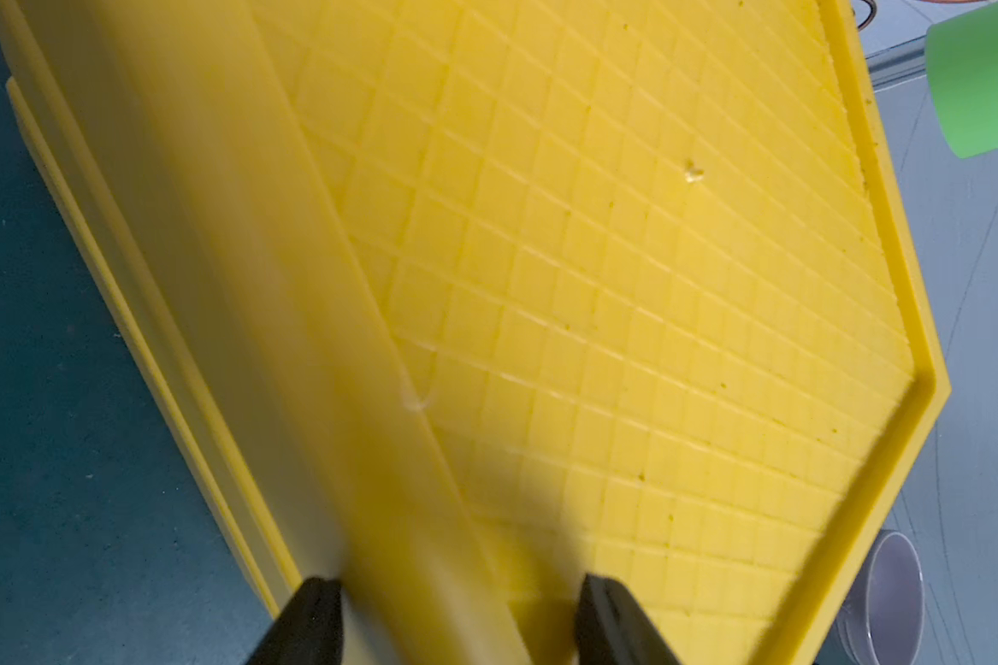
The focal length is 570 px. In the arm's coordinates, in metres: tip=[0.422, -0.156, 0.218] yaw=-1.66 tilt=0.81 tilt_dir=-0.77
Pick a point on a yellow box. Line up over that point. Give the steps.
Yellow box: at (439, 88)
Going straight down, the gripper lands at: (467, 613)
Gap right in the image: about -0.015 m
Gap up in the image: about 0.076 m
Image right, in the arm's axes = (cos(yaw), sin(yaw)) = (cos(-1.66), sin(-1.66)) = (-0.089, -0.996)
Image up, in the arm's axes = (-sin(yaw), cos(yaw)) = (0.996, -0.089)
Move = gap right * image right + gap up * image up = -0.015 * (-0.089, -0.996) + 0.076 * (0.996, -0.089) = (0.077, 0.008) m
Target = tip + move = (0.422, -0.156) + (0.077, 0.008) = (0.499, -0.148) m
Length of the move = sqrt(0.077^2 + 0.008^2) = 0.077 m
Lined up before moving (within 0.02 m)? 0.077 >= 0.02, so no
